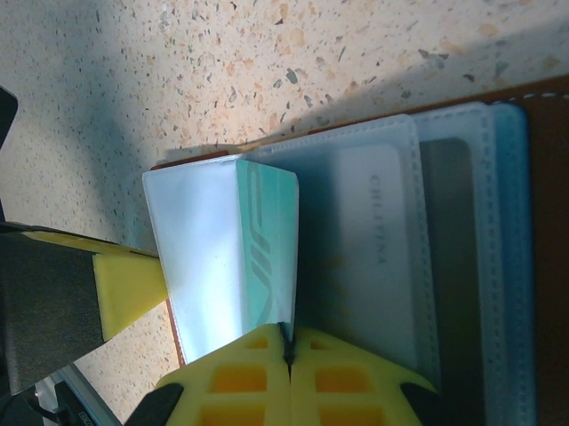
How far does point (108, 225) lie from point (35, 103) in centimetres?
14.2

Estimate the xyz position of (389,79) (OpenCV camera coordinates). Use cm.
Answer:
(2.5, -3.3, 8.2)

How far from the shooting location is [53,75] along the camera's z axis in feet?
0.77

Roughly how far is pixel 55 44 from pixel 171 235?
17.3cm

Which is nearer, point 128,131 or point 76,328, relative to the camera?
point 76,328

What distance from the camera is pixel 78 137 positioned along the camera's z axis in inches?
8.91

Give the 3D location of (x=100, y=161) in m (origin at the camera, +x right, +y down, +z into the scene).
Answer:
(-0.112, -0.033, 0.209)

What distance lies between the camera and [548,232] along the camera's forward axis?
65 millimetres

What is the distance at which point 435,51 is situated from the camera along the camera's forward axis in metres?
0.07

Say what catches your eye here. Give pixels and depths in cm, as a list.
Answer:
- grey card (444,231): 7.3 cm
- white card (369,231): 8.4 cm

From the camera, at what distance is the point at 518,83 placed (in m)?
0.07

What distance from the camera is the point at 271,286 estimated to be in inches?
4.07

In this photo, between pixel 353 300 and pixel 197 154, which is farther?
pixel 197 154

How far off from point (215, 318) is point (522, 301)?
0.342 feet

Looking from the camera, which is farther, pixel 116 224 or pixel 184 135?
pixel 116 224

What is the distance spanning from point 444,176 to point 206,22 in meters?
0.10

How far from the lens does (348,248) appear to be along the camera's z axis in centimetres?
8.9

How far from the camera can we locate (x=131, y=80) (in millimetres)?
165
